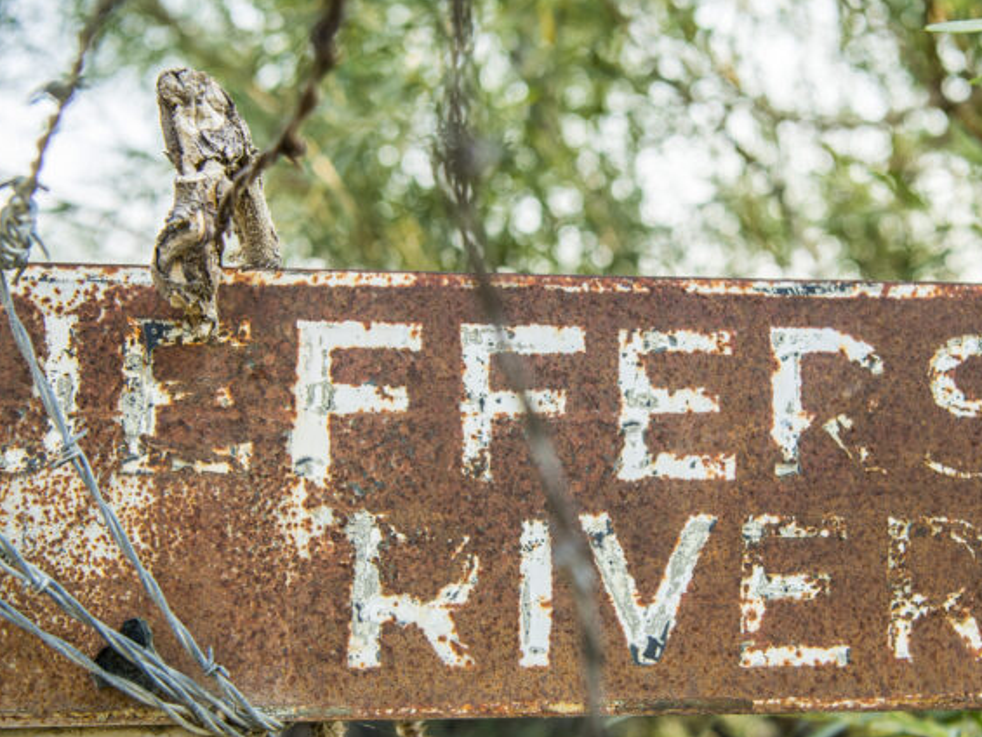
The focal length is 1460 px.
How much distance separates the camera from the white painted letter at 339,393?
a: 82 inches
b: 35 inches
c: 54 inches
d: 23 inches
d

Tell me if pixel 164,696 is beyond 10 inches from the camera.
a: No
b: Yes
b

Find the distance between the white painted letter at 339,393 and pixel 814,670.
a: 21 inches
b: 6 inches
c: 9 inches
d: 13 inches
c

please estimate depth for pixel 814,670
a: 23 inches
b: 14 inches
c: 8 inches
a

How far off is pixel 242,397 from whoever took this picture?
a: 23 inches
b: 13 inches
a

